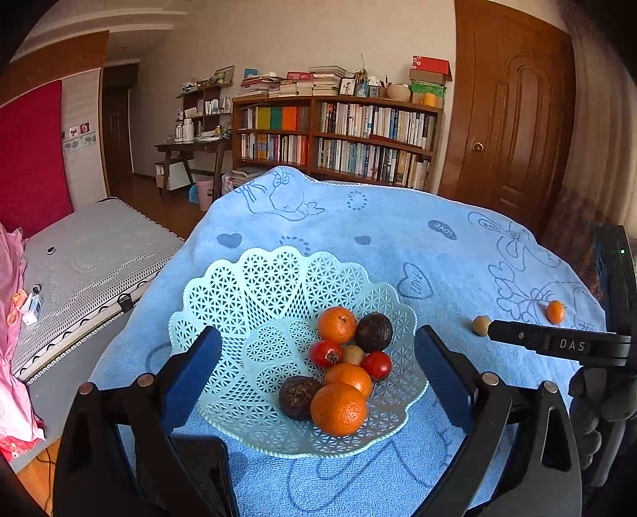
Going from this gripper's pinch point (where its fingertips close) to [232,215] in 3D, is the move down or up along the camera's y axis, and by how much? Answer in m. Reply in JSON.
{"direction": "up", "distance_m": 0.104}

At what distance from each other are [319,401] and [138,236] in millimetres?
1359

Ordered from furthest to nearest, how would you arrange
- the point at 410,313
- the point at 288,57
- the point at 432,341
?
the point at 288,57 > the point at 410,313 > the point at 432,341

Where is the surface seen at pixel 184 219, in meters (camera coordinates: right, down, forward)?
(-1.296, -0.407, 2.161)

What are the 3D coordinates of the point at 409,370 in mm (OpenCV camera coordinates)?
(79, 93, 181)

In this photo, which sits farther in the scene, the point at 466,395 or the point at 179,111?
the point at 179,111

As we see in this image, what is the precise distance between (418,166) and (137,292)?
5.141 feet

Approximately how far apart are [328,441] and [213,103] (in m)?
2.684

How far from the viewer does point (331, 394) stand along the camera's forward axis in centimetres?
14.5

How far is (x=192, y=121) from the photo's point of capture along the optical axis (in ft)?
7.002

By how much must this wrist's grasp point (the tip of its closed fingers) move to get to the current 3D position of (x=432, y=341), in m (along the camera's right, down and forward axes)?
(0.051, 0.000, -0.037)

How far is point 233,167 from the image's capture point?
1987 millimetres

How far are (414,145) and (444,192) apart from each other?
0.392 metres

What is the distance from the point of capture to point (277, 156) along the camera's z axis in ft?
5.908

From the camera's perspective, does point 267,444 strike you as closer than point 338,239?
Yes

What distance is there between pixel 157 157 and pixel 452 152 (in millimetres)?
4056

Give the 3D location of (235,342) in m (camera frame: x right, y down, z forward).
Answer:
(-0.077, 0.078, 0.217)

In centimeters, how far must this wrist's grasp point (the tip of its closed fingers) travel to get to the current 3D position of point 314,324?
13.5

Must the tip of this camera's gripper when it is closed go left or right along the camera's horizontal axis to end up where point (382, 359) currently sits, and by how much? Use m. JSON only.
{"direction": "right", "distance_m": 0.058}

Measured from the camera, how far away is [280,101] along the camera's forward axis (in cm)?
157.3

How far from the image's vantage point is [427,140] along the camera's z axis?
1195 mm

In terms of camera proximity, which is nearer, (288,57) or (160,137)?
(288,57)

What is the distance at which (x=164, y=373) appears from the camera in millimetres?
69

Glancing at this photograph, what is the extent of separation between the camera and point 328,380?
0.179 meters

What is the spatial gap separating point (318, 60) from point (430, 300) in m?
1.831

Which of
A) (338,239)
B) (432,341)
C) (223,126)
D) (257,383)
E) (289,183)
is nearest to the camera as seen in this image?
(432,341)

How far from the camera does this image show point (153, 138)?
305.8cm
